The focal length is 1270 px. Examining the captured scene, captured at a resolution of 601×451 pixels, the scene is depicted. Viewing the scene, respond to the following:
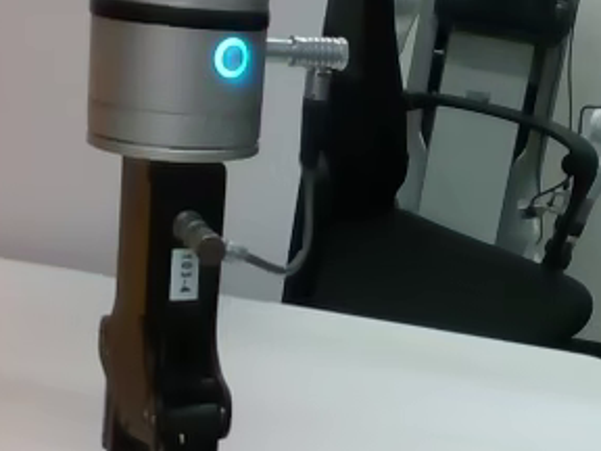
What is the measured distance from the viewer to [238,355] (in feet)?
2.410

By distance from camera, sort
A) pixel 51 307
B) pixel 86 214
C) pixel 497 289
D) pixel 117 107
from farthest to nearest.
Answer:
pixel 497 289, pixel 86 214, pixel 51 307, pixel 117 107

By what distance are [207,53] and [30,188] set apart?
0.526 meters

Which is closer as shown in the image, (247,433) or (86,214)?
(247,433)

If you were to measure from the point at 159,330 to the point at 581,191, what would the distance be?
167.5 centimetres

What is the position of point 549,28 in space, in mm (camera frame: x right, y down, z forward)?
(490, -390, 2472)

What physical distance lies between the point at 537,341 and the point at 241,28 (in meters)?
1.504

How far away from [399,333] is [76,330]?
0.657 feet

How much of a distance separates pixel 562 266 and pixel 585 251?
68.9 centimetres

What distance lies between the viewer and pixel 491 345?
0.806m

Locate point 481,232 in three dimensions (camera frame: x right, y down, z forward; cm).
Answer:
(38.2, 1.6, 267.6)

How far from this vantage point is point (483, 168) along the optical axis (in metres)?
2.635

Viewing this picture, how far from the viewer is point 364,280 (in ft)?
6.185

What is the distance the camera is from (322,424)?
2.155 feet

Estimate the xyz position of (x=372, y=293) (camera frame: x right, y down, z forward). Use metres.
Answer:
(0.104, 0.099, 1.843)

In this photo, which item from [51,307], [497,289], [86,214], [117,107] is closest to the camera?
[117,107]

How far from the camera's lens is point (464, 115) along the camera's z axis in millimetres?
2605

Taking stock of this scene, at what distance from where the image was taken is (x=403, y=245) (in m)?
2.066

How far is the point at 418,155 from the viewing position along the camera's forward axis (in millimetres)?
2640

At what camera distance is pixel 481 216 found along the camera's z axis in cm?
266.8

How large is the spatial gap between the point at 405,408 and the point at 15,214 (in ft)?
1.074

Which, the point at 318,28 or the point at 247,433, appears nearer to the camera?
the point at 247,433

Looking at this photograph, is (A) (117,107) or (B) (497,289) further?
(B) (497,289)
